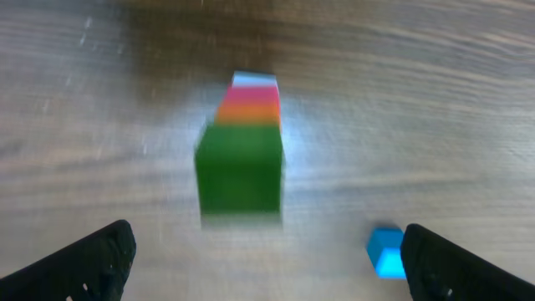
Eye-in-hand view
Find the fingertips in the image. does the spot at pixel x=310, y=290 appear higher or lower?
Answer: lower
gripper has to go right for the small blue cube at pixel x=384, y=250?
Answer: yes
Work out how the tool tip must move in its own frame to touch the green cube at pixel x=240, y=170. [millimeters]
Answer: 8 left, 30 up, 3 back
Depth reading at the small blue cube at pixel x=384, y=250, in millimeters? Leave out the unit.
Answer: 211
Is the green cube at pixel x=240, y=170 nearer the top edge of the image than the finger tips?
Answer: yes
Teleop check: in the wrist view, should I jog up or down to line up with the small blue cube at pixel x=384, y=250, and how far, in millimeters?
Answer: 92 down
